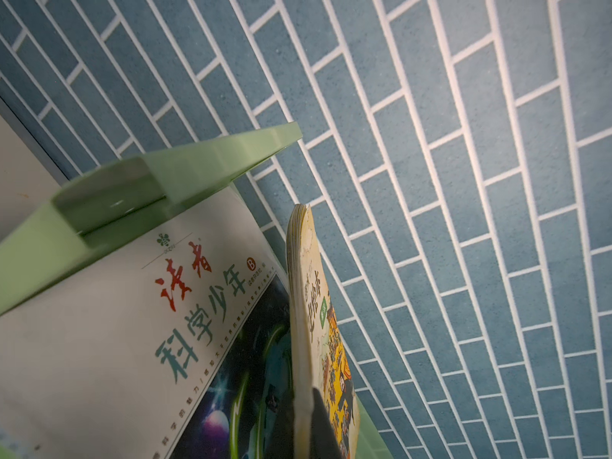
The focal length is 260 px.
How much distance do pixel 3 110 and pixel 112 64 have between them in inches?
7.47

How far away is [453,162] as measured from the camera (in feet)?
0.992

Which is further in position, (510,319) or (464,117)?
(510,319)

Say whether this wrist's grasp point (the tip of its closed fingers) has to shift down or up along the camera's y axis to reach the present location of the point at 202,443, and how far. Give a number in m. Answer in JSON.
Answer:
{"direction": "down", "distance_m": 0.043}

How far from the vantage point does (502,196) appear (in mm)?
306

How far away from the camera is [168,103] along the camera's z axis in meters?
0.334

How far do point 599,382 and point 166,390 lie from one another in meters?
0.579

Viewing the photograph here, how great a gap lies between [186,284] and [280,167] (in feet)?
0.707

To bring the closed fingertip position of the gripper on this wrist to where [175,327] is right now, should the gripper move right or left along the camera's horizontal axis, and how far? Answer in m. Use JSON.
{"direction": "left", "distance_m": 0.067}

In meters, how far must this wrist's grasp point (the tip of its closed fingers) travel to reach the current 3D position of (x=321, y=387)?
0.072

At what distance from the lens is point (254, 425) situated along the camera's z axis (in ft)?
0.508

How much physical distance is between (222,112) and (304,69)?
0.354ft

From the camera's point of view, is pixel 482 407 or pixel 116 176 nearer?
pixel 116 176

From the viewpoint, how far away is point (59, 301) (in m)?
0.095

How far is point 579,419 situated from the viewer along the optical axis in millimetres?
407

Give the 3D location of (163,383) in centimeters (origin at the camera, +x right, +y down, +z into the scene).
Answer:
(-6.8, 6.9, 11.6)

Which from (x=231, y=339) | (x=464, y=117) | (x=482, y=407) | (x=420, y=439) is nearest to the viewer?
(x=231, y=339)

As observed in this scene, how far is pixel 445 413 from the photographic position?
1.504 feet

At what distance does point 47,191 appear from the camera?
358 mm

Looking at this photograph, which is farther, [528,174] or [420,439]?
[420,439]

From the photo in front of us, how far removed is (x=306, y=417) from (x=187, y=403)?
86mm

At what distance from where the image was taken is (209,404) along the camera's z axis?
0.434 feet

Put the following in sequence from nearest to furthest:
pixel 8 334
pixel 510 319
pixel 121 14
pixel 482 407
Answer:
pixel 8 334 → pixel 121 14 → pixel 510 319 → pixel 482 407

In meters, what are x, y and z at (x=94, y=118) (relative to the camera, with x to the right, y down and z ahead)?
(-0.295, -0.143, 0.361)

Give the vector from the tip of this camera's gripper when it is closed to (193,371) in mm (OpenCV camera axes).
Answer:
(-58, 13, 42)

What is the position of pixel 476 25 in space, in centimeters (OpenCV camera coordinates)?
(15.4, -17.1, 25.3)

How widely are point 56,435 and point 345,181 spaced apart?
1.010ft
